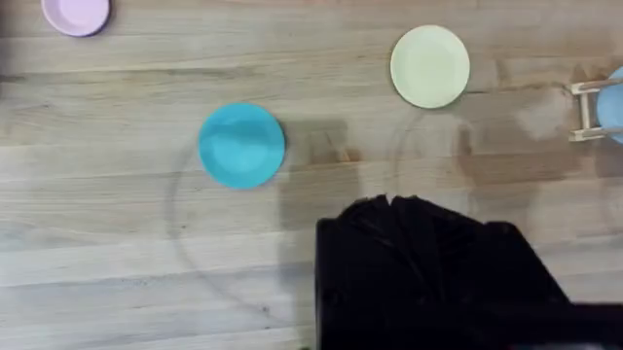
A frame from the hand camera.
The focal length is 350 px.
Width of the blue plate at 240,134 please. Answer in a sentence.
The physical width of the blue plate at 240,134 comes out to 115 millimeters.

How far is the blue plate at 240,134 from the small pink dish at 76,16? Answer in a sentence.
Going straight from the blue plate at 240,134 to the small pink dish at 76,16 covers 255 millimeters.

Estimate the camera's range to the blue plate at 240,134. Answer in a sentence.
Measured from the camera, the blue plate at 240,134 is 481 millimeters away.

